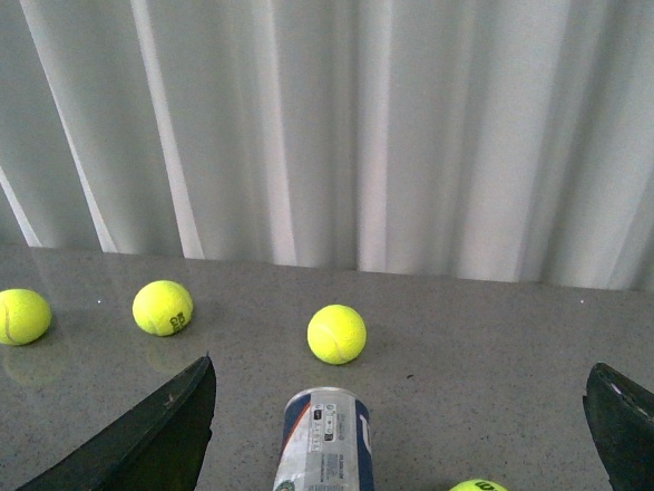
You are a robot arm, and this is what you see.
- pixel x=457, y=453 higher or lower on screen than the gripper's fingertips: lower
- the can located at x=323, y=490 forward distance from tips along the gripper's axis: 10.9 cm
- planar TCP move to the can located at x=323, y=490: 3.1 cm left, 20.6 cm down
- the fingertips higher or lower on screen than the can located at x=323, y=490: higher
